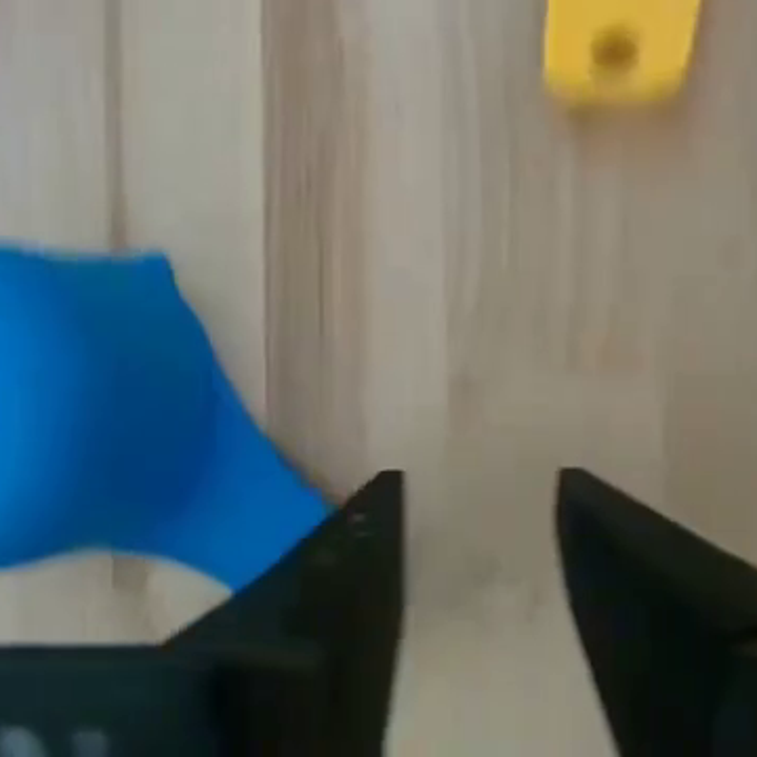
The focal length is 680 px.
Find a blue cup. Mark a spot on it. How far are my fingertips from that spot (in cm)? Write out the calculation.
Where the fingertips would meet: pixel (482, 503), depth ≈ 11.0 cm
Blue cup: pixel (47, 434), depth ≈ 13.4 cm
Forward = object depth − fingertip depth = 13.4 − 11.0 = 2.4 cm
Right of the fingertips ≈ -8.4 cm
Down from the fingertips ≈ -0.9 cm
Straight-line distance = √(forward² + right² + down²) = √(2.4² + (-8.4)² + (-0.9)²) = 8.8 cm
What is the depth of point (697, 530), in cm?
14.5
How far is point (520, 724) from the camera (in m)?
0.155
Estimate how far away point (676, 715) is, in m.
0.067
